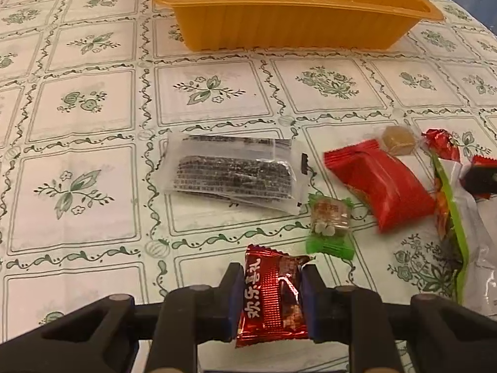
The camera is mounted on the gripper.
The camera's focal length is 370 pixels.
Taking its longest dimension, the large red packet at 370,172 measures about 0.060 metres.
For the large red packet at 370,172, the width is 0.034 metres.
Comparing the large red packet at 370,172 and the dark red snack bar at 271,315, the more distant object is the large red packet.
